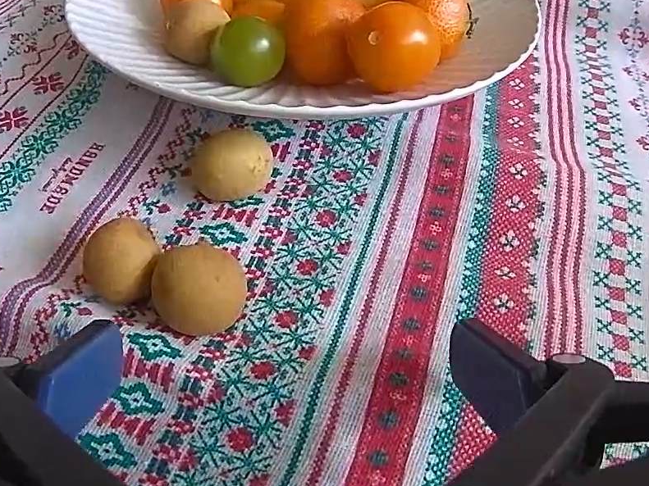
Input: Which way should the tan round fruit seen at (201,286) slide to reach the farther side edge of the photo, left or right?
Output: right
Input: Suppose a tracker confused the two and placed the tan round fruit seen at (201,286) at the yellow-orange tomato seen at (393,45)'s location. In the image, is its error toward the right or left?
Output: right
